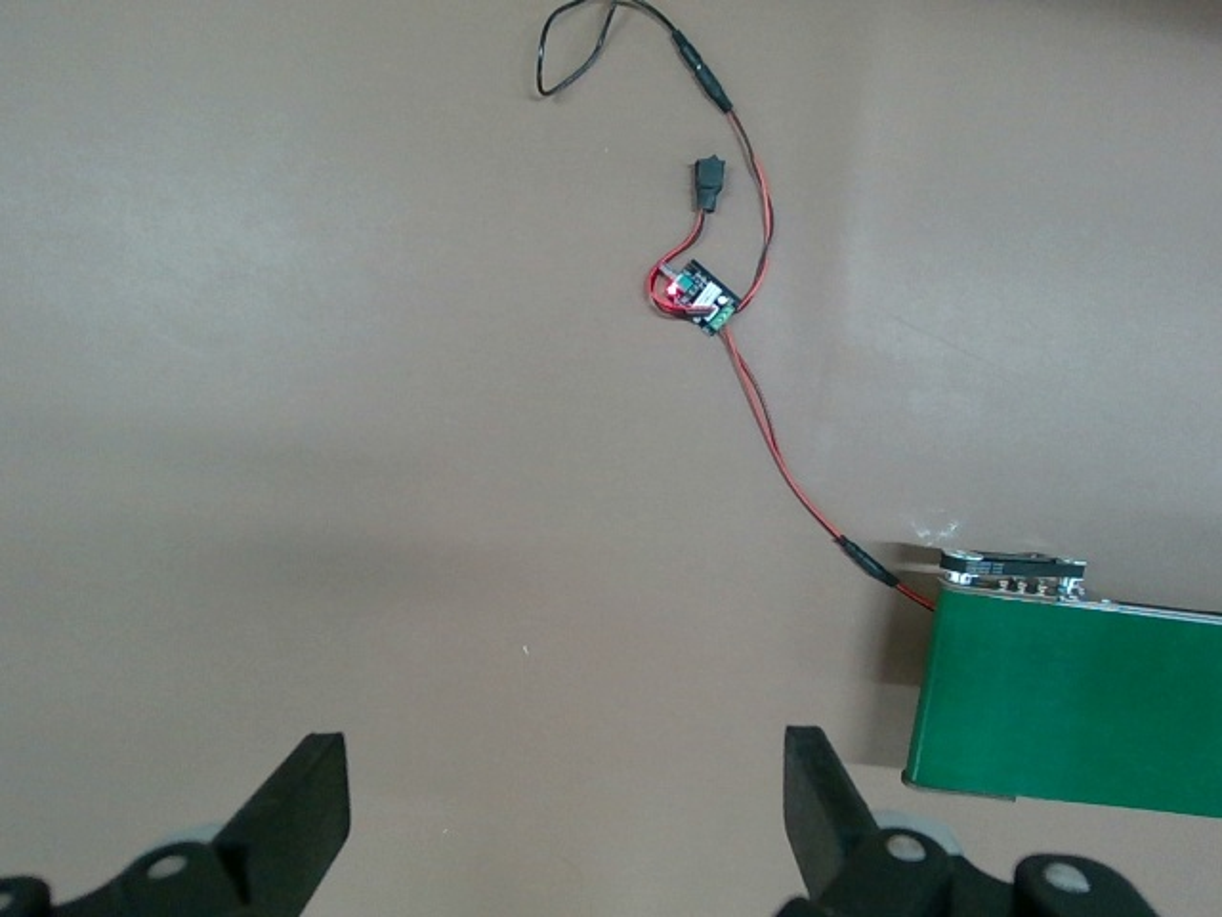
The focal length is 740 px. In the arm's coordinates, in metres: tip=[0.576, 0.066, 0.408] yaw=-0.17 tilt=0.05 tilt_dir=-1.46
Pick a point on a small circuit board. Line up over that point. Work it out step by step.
Small circuit board: pixel (694, 287)
Where the gripper would land: (596, 474)
Error right in the image ≈ 0.076 m
Error up in the image ≈ 0.140 m
Image right, in the arm's axes = (cos(yaw), sin(yaw)) = (cos(-0.17), sin(-0.17)) = (0.986, -0.169)
Image up, in the arm's axes = (-sin(yaw), cos(yaw)) = (0.169, 0.986)
Move = error right × image right + error up × image up = 0.076 × (0.986, -0.169) + 0.140 × (0.169, 0.986) = (0.099, 0.125) m
Goal = tip + move = (0.576, 0.066) + (0.099, 0.125) = (0.675, 0.191) m
Length of the move = √(0.099² + 0.125²) = 0.159 m
Lined up already (within 0.02 m)? 0.159 ≥ 0.02, so no
